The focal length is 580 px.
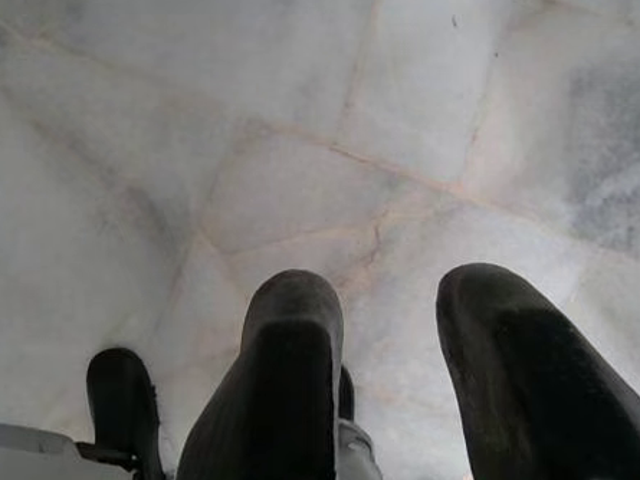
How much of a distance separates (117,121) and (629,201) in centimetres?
57.5

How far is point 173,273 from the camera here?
0.645 m

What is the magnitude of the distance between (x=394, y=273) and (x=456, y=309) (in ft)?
1.815

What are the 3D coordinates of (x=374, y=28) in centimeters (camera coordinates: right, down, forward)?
(6.1, -23.9, 66.9)

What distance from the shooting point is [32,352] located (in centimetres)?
64.1

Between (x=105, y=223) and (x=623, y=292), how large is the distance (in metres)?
0.573

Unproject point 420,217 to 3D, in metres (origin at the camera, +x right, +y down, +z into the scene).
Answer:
(0.110, -0.024, 0.645)

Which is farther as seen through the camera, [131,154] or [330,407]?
[131,154]

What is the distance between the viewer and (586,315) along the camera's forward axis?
2.075 ft

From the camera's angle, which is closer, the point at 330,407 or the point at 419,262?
the point at 330,407

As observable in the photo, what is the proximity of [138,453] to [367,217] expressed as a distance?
13.70 inches

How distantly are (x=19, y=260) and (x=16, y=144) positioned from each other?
135 mm

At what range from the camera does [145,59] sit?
67.2 cm

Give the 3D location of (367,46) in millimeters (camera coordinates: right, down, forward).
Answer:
(53, -217, 667)

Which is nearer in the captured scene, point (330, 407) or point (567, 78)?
point (330, 407)

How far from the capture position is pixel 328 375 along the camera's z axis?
0.260ft

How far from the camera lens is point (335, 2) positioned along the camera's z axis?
2.212 ft

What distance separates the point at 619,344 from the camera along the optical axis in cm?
63.0

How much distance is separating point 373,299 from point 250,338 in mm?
553

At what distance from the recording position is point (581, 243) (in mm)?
639

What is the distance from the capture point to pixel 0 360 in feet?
2.103
